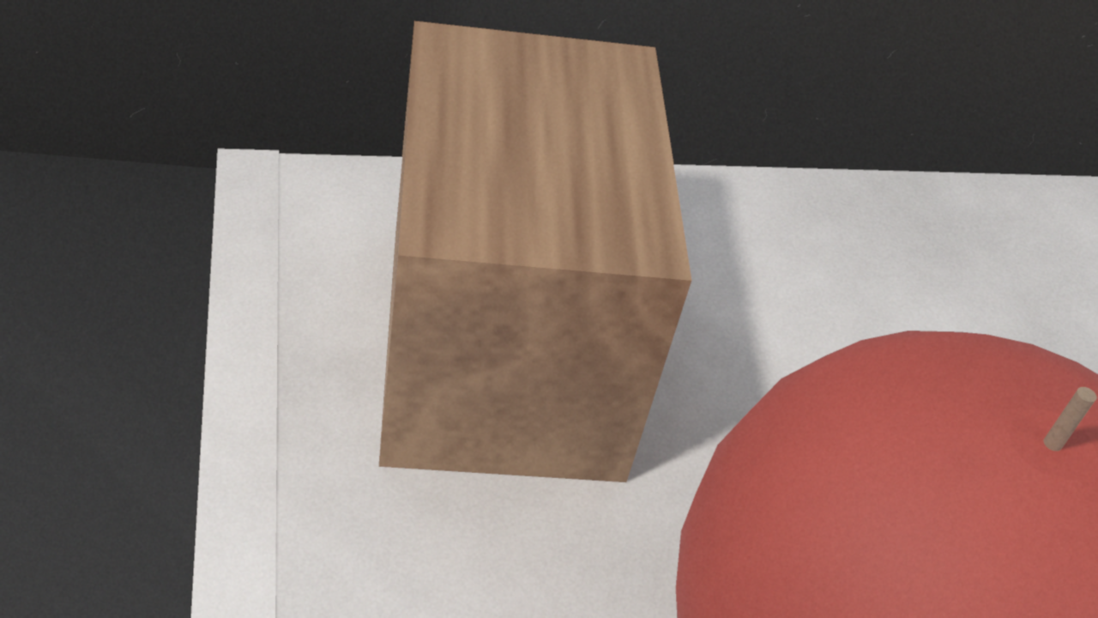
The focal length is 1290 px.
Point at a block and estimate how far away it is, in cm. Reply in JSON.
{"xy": [530, 257], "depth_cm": 21.1}
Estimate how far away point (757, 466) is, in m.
0.184
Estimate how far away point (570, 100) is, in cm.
24.3
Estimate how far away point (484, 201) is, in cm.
21.9
